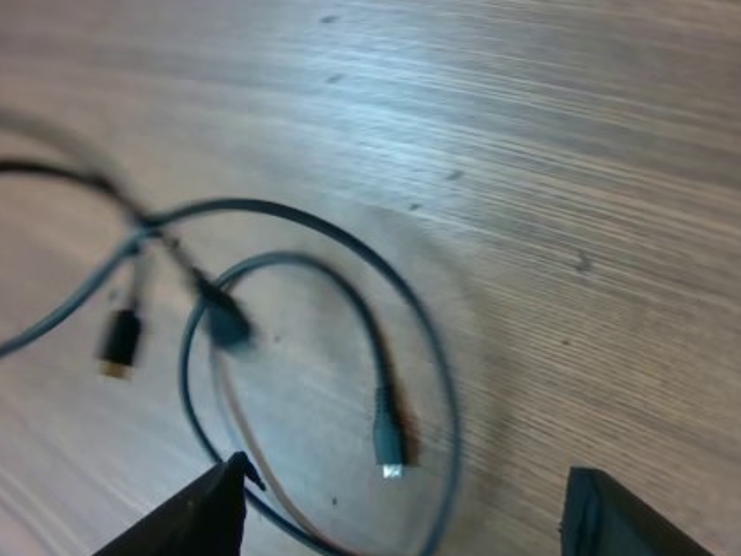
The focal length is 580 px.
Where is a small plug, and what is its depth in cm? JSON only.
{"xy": [391, 454], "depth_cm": 28.8}
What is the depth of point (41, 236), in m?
0.41
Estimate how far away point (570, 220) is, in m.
0.25
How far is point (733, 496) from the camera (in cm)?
22.8
